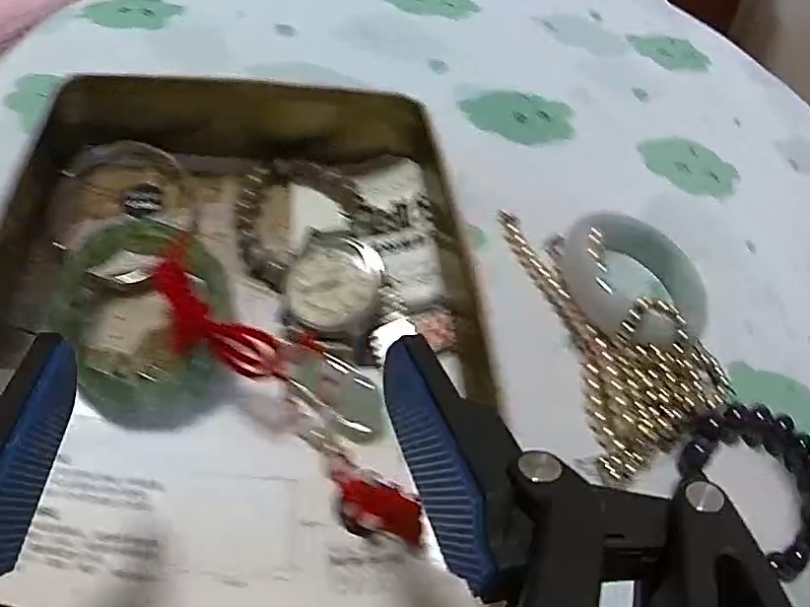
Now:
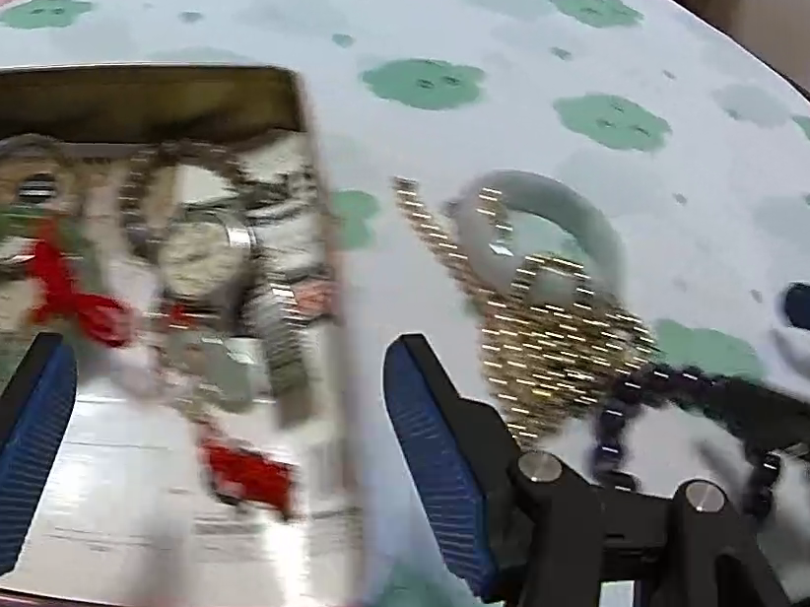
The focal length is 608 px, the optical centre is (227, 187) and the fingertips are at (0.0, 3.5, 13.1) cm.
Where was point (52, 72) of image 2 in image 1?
[166, 81]
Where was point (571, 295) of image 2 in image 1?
[670, 337]
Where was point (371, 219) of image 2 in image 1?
[480, 251]
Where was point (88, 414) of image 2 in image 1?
[212, 443]
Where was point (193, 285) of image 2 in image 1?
[323, 314]
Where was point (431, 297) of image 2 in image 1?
[537, 331]
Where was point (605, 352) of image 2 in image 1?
[690, 391]
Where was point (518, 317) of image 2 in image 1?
[619, 355]
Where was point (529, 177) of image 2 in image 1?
[622, 219]
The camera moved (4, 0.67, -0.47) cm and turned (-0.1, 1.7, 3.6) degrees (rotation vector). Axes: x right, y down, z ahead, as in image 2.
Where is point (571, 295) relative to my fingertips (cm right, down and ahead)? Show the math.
Same point in image 1: (670, 337)
Lens distortion: too large to triangulate
Depth ~ 17.7 cm
Right of the camera ~ 11.5 cm
Down from the camera ~ 3.6 cm
From the fingertips = (right, down, depth) - fingertips = (11.5, 3.6, 17.7) - (0.0, 3.5, 13.1) = (11.5, 0.1, 4.6) cm
Would the fingertips close on that exact spot? no
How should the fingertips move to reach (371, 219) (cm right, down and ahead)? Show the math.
Same point in image 1: (480, 251)
Lens distortion: too large to triangulate
Depth ~ 24.0 cm
Right of the camera = (x - centre x) * depth / focal length = (371 - 227) * 24.0 / 608 = 5.7 cm
Down from the camera = (y - centre y) * depth / focal length = (219 - 187) * 24.0 / 608 = 1.3 cm
From the fingertips = (right, down, depth) - fingertips = (5.7, 1.3, 24.0) - (0.0, 3.5, 13.1) = (5.7, -2.2, 10.9) cm
Would the fingertips close on that exact spot? no
